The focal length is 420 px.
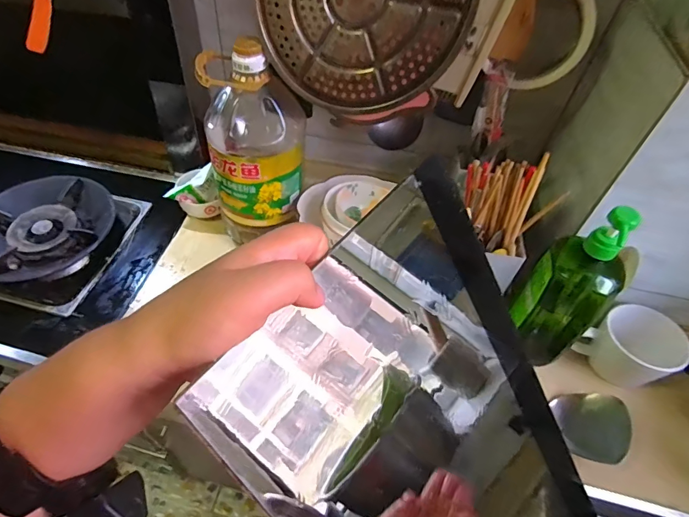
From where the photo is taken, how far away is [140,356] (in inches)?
8.20

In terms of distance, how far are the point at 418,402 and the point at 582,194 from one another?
16.38 inches

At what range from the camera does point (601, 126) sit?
0.60 m

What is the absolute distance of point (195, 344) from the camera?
0.20 meters

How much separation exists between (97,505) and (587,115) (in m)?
0.73

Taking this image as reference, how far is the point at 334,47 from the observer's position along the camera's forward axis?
53.6 centimetres

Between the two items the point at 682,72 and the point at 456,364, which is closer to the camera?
the point at 682,72

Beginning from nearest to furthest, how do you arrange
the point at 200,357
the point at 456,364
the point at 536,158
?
the point at 200,357 < the point at 536,158 < the point at 456,364

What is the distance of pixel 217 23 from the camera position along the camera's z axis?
72.1cm

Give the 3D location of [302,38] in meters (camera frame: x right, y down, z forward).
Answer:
(-0.056, -0.283, 0.538)

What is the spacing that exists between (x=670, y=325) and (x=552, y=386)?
186mm

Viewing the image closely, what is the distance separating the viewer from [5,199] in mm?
786

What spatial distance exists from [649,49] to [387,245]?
0.53m

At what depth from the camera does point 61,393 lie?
0.22 metres

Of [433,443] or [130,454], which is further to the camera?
[130,454]

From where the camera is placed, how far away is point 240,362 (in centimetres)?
80.2

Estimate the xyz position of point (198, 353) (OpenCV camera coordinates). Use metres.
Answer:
(-0.073, 0.048, 0.203)

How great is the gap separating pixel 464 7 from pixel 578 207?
0.31 meters

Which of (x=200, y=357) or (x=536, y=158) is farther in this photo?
(x=536, y=158)

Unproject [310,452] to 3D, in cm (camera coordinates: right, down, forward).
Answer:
(-6.5, 35.1, 75.7)

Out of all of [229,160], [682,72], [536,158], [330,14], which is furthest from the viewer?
[536,158]

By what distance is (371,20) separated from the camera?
0.51 metres

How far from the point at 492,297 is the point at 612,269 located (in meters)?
0.27
